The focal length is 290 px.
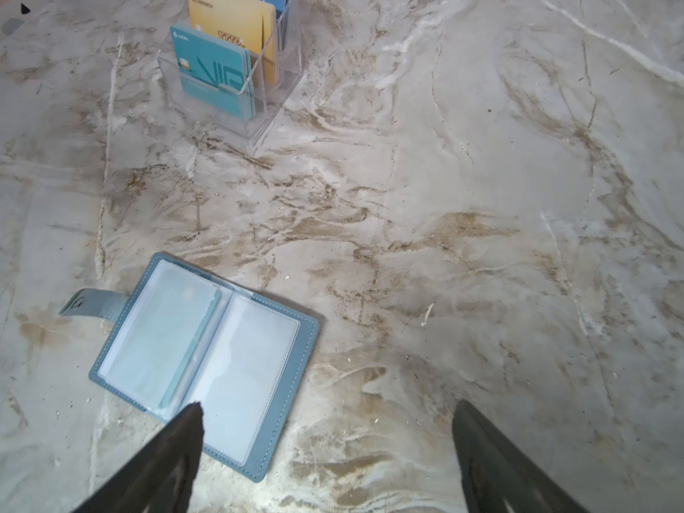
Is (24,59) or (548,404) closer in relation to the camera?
(548,404)

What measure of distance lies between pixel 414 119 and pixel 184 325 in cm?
25.6

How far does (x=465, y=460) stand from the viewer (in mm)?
89

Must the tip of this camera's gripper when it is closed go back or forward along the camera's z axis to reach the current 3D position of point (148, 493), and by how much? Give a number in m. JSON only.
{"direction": "back", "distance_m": 0.030}

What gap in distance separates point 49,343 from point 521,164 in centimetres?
41.7

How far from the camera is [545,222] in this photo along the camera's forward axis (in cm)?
22.7

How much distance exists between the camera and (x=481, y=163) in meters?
0.25

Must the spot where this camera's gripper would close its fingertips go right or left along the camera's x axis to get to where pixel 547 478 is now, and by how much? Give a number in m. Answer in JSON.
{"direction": "right", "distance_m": 0.050}

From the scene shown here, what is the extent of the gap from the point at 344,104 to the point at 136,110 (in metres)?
0.23

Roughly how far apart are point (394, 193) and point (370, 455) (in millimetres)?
182

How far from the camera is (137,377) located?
0.680 ft

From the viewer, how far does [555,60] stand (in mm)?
271

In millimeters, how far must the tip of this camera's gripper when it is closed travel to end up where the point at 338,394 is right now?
114

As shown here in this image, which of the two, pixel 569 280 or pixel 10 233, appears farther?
pixel 10 233

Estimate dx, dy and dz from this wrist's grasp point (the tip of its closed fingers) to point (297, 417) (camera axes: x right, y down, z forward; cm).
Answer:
(-2.7, 5.4, 10.4)

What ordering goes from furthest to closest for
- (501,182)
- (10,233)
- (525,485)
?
(10,233) > (501,182) > (525,485)

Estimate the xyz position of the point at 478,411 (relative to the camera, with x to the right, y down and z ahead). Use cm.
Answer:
(4.0, 4.3, 8.8)

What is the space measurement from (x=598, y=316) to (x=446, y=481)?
14.6 centimetres

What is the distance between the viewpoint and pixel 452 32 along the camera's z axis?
0.29 metres

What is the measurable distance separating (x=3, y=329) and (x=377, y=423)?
1.066ft

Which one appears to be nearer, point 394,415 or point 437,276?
point 394,415

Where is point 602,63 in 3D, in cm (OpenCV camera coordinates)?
(23.2, -16.1, 26.6)

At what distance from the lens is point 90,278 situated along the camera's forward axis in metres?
0.24

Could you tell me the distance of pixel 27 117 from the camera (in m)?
0.31

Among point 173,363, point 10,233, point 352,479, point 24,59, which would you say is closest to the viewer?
point 352,479

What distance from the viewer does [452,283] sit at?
0.22 metres

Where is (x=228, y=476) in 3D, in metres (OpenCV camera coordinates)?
(-0.077, 0.138, 0.192)
